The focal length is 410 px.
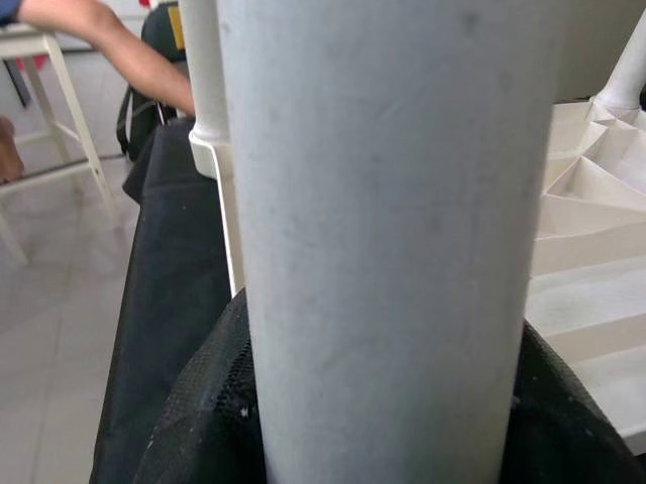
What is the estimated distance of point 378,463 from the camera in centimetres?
5.5

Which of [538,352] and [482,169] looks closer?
[482,169]

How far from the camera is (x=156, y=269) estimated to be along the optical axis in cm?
30.8

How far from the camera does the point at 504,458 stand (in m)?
0.061

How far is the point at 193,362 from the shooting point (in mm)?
69

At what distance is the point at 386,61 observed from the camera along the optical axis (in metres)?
0.041

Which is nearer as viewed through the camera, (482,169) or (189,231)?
(482,169)

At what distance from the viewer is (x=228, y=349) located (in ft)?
0.214

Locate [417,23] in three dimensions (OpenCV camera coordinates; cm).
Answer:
(0.9, -2.1, 4.0)

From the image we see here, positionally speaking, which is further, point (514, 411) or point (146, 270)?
point (146, 270)

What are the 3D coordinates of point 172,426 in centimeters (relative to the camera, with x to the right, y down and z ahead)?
(-2.2, 2.8, 6.0)

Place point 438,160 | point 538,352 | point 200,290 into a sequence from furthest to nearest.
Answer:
point 200,290, point 538,352, point 438,160

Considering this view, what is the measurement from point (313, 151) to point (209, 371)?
39 millimetres

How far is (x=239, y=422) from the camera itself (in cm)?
5.8

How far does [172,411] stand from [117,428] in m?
0.187

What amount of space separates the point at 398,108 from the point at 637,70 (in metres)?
0.504

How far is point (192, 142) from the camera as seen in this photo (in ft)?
1.225

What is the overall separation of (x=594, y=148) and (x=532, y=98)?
0.378 metres

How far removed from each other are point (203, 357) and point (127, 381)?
0.660ft

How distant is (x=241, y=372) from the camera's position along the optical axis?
6.1 centimetres

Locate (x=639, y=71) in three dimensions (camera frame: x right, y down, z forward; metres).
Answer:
(0.318, -0.169, 0.409)

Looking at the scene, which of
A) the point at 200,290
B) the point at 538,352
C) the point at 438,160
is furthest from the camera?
the point at 200,290
